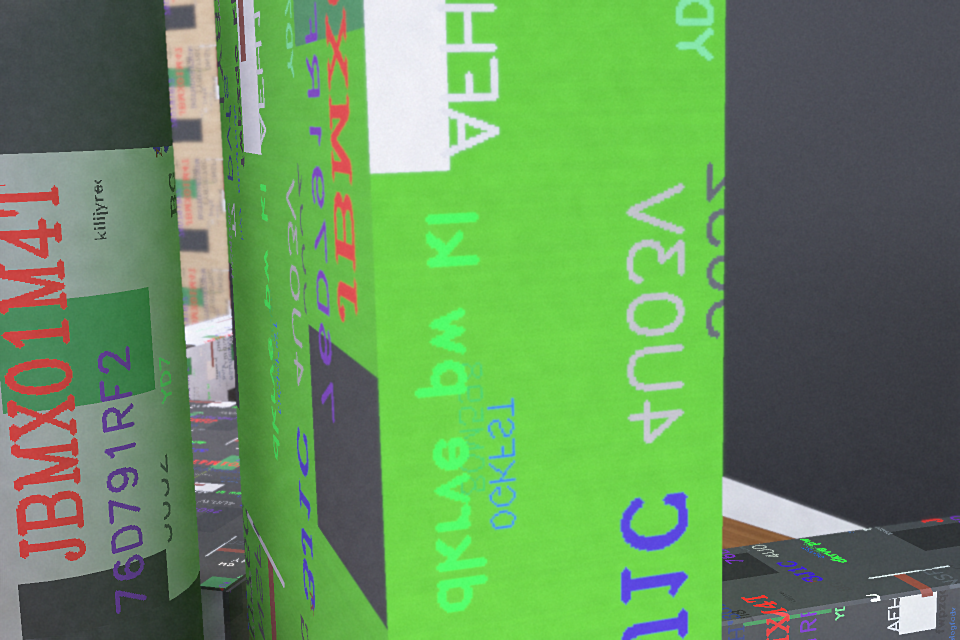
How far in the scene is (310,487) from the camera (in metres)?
0.255

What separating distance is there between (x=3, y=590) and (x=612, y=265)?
0.173m

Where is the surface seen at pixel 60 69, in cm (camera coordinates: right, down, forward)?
(-9.1, -5.5, 28.2)

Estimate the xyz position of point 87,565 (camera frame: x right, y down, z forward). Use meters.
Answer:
(-0.091, 0.057, 0.299)

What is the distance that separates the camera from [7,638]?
0.970ft

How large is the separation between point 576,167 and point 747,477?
76.6 cm

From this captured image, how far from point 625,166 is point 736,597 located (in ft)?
0.488

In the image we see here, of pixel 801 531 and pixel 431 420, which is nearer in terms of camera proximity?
pixel 431 420

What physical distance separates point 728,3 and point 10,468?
28.10 inches

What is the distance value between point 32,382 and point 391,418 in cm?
12.7

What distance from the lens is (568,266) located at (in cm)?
20.0

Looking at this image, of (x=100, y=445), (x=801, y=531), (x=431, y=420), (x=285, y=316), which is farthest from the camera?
(x=801, y=531)

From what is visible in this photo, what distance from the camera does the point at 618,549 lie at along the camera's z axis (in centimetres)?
21.0

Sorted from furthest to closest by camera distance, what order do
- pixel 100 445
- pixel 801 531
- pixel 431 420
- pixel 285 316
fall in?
pixel 801 531 > pixel 100 445 > pixel 285 316 > pixel 431 420

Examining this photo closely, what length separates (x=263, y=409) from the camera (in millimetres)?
308

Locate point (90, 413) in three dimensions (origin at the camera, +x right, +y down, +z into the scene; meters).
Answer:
(-0.089, 0.021, 0.295)

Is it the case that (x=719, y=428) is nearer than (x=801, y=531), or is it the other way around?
(x=719, y=428)

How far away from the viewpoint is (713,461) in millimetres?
213

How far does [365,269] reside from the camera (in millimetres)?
196

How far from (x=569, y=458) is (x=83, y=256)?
138 millimetres

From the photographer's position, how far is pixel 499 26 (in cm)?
19.1

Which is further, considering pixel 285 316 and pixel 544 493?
pixel 285 316

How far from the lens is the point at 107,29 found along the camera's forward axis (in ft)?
0.950
